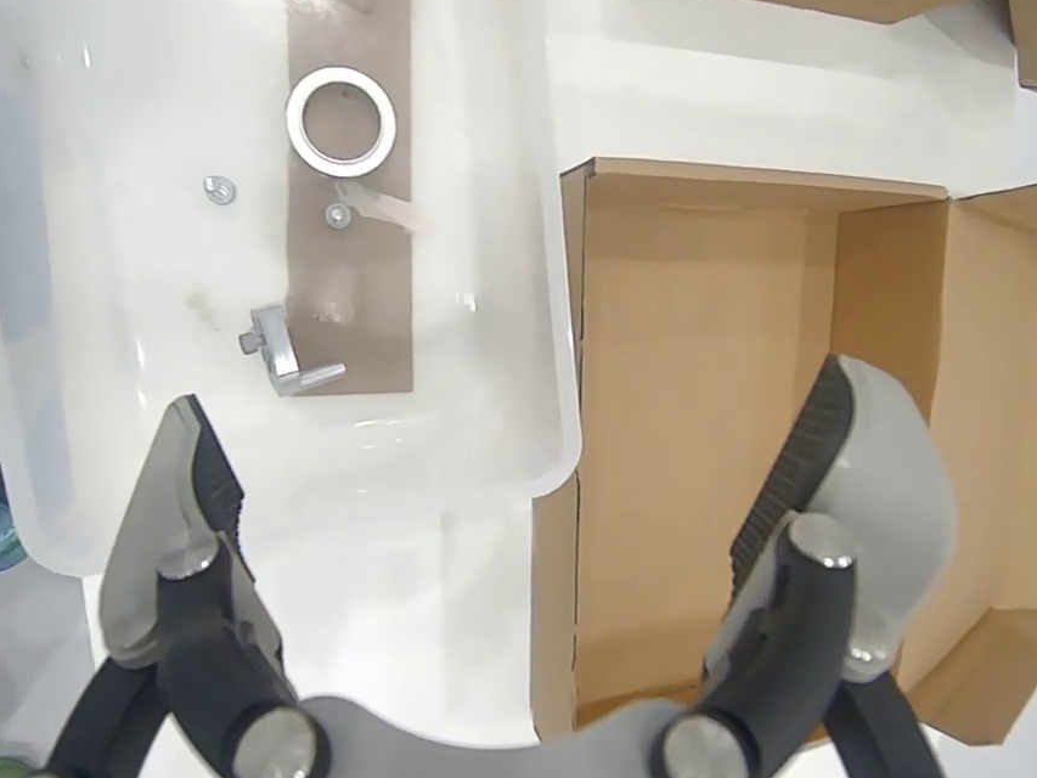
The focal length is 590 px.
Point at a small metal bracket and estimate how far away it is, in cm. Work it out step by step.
Location: (266, 338)
Edge pixels: (251, 320), (317, 385)
Size in the image = √((317 - 251)² + (385 - 320)²) = 93 px
Real size ≈ 4.5 cm
Depth = focal length × real size / size in the image = 590 × 4.5 / 93 = 28.5 cm
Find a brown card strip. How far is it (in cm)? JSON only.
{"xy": [348, 4], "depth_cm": 27.5}
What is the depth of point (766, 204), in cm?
32.8
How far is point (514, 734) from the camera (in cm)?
35.8
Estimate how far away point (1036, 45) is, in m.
0.37
